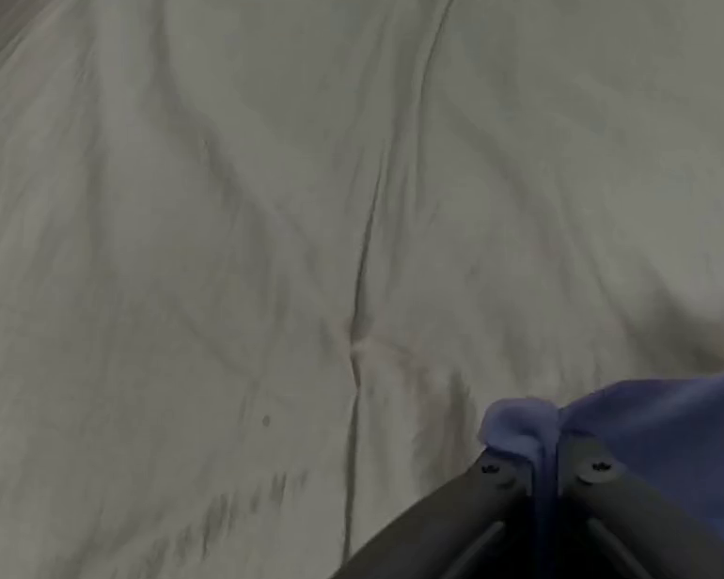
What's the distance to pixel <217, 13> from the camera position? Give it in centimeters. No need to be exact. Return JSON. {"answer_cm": 37}
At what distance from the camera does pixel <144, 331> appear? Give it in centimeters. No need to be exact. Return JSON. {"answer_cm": 25}
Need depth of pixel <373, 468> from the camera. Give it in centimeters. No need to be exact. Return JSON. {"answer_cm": 20}
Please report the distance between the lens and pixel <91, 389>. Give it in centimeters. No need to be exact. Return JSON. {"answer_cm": 24}
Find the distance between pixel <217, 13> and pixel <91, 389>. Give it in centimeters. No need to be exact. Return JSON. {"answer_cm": 28}
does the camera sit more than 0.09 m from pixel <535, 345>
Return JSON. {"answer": true}
